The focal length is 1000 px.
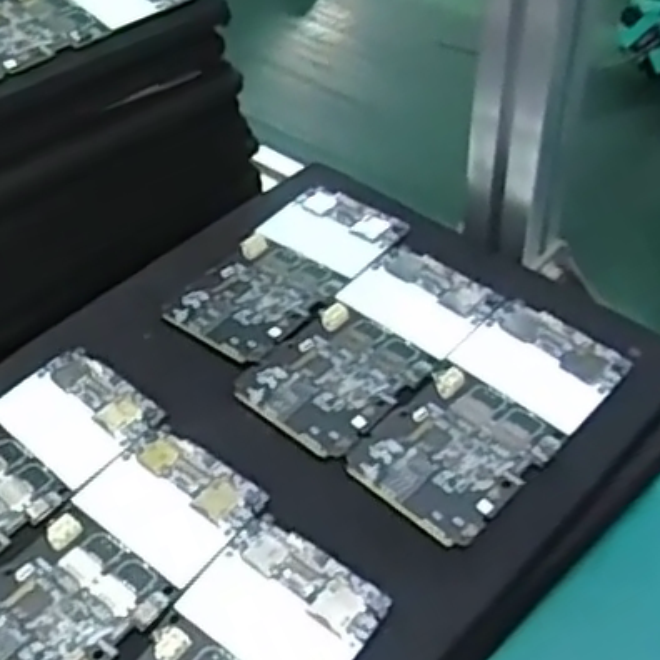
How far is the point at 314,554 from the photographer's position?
40.5 cm

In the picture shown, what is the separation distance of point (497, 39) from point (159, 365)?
219mm

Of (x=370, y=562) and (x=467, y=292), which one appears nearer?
(x=370, y=562)

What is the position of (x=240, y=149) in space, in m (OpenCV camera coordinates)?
(-0.055, -0.111, 0.608)

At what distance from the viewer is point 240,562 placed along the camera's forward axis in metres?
0.403

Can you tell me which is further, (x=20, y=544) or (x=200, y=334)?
(x=200, y=334)

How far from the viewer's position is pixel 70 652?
0.381 metres

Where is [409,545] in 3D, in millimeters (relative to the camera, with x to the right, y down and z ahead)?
(32, 87, 411)

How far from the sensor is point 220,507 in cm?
42.1

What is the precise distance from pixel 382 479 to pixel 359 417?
0.109 feet

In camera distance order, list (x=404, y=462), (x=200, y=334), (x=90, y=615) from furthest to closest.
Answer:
(x=200, y=334) → (x=404, y=462) → (x=90, y=615)

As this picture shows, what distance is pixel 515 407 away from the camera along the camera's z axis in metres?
0.453

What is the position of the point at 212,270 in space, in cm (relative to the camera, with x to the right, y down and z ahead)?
(-6.2, -3.1, 52.4)

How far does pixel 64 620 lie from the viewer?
1.280ft

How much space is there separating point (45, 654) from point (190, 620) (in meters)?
0.055

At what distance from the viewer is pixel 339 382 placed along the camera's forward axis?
46.7cm

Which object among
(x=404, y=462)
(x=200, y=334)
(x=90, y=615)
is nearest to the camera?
(x=90, y=615)

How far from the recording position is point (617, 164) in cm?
76.6

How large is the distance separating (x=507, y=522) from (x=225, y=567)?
0.117 m

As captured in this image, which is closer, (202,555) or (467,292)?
(202,555)

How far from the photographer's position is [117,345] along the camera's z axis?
0.487m

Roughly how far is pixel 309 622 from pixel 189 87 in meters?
0.291

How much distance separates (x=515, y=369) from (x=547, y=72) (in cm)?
13.6
